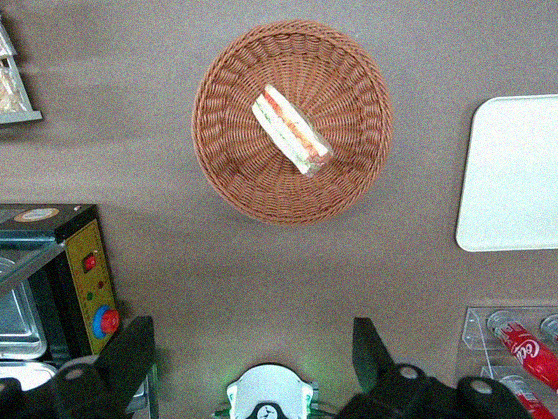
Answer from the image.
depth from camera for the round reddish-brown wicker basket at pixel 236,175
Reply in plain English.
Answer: The camera sees the round reddish-brown wicker basket at pixel 236,175 at a depth of 0.560 meters.
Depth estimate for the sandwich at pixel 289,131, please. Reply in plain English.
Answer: The sandwich at pixel 289,131 lies at roughly 0.449 meters from the camera.
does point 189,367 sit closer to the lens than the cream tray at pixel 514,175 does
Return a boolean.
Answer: False
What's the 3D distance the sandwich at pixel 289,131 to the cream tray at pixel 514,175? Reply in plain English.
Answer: The Euclidean distance from the sandwich at pixel 289,131 to the cream tray at pixel 514,175 measures 0.403 meters.
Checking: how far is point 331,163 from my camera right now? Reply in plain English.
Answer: From the viewpoint of this photo, point 331,163 is 0.554 meters away.
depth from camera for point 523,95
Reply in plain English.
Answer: Point 523,95 has a depth from the camera of 0.523 meters.
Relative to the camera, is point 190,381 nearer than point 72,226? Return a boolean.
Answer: False
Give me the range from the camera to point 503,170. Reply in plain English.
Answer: The distance between the lens and point 503,170 is 0.564 meters.
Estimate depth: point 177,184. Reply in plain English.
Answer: The camera is separated from point 177,184 by 0.584 meters.
